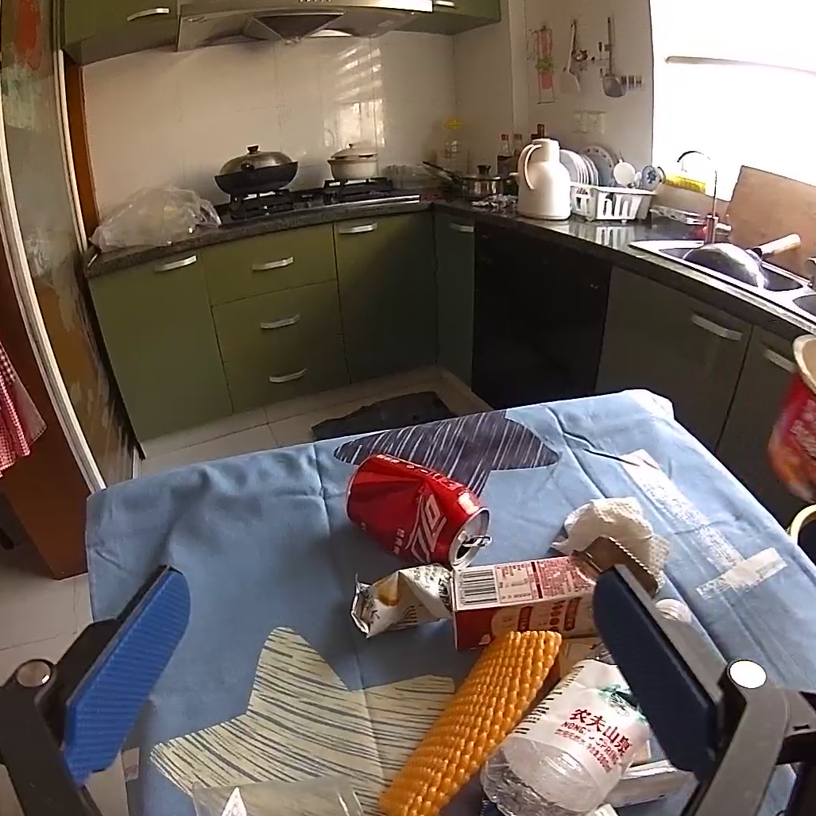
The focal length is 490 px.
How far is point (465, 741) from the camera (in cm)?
21.9
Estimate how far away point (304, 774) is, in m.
0.252
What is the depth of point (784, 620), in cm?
29.4
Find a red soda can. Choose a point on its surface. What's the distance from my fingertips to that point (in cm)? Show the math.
Where the fingertips would meet: at (388, 564), depth ~ 13.1 cm
Red soda can: at (423, 516), depth ~ 37.0 cm
Ahead = object depth - fingertip depth = 37.0 - 13.1 = 23.9 cm
Right of the fingertips ~ 2.6 cm
Down from the fingertips ~ 2.6 cm
Straight-line distance = sqrt(ahead**2 + right**2 + down**2) = sqrt(23.9**2 + 2.6**2 + 2.6**2) = 24.2 cm
